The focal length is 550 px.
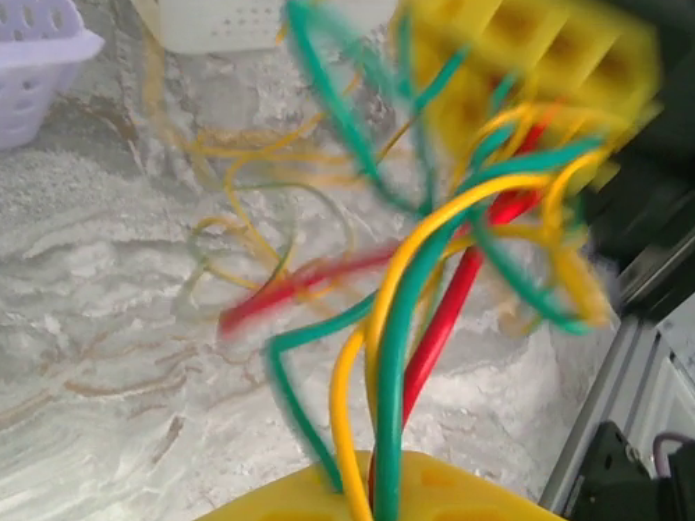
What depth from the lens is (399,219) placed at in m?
0.42

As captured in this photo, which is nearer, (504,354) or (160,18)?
(160,18)

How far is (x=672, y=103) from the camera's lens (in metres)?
0.11

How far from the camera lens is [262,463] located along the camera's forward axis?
270 millimetres

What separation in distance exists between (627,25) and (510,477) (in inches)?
13.25

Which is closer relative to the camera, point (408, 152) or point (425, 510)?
point (425, 510)

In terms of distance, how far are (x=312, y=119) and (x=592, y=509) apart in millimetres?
351

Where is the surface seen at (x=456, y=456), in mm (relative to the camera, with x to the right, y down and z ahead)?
(71, 128, 349)

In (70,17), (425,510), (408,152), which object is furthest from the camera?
(408,152)

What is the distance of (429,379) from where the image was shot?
1.199 feet

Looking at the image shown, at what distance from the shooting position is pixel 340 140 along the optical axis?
16.46 inches

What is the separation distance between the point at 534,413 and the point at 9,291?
359mm

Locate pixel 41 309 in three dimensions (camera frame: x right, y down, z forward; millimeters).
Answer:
(-133, 22, 241)

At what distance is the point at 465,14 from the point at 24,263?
0.713 ft

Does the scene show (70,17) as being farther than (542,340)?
No

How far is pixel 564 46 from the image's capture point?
11.6 cm

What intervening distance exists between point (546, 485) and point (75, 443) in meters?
0.32

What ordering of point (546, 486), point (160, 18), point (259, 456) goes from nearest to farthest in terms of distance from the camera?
point (259, 456) < point (160, 18) < point (546, 486)

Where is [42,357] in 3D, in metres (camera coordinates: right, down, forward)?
(-0.128, 0.041, 0.233)

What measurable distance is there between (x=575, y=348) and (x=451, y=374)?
18.2 cm

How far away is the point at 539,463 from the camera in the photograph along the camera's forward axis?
39.7cm

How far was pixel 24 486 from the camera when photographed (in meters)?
0.21

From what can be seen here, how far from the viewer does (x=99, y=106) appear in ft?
1.00
